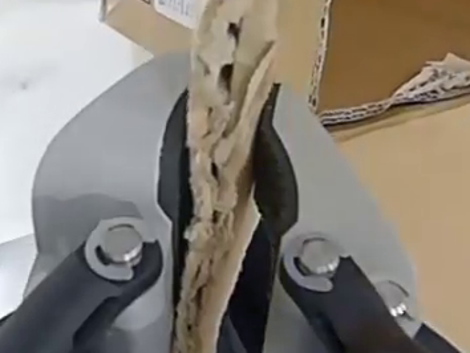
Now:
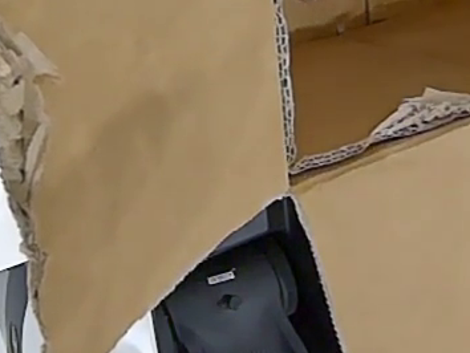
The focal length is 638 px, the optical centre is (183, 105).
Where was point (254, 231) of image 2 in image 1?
hidden
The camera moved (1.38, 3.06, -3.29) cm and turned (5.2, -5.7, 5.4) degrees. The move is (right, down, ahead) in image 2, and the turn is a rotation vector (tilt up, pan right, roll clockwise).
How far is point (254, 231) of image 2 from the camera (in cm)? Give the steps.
Match in image 1: hidden, so can't triangulate
Depth ≈ 94.6 cm
